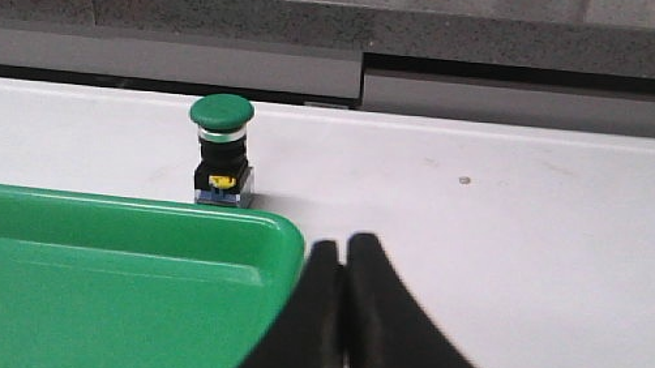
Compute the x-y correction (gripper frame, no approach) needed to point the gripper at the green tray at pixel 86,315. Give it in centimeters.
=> left: 13.5 centimeters, then down: 14.6 centimeters
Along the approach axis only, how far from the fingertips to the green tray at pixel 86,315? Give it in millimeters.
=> 178 millimeters
